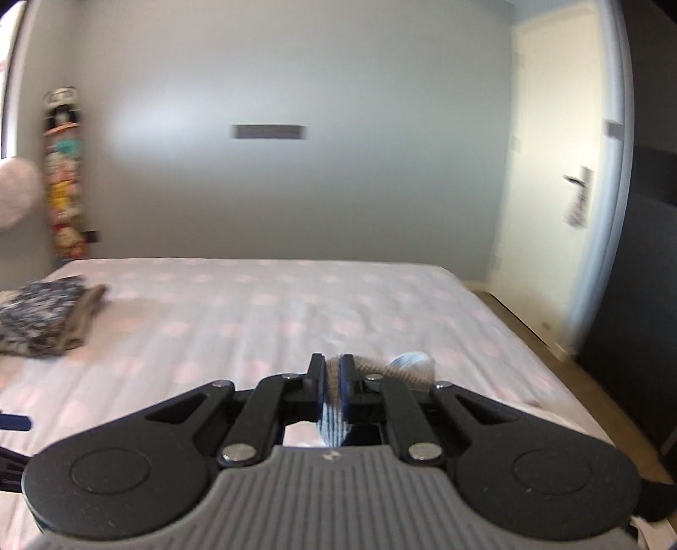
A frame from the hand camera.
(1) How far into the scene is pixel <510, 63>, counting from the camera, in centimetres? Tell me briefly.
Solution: The depth of pixel <510, 63> is 164.9 cm.
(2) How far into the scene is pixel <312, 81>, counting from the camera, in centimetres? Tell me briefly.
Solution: The depth of pixel <312, 81> is 165.1 cm.
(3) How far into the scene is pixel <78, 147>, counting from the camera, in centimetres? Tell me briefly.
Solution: The depth of pixel <78, 147> is 152.2 cm.
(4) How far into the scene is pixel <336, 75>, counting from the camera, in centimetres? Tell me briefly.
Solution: The depth of pixel <336, 75> is 164.9 cm.
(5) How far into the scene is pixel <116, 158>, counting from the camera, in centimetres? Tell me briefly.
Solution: The depth of pixel <116, 158> is 164.5 cm.
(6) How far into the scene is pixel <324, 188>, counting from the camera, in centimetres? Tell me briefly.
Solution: The depth of pixel <324, 188> is 190.5 cm.
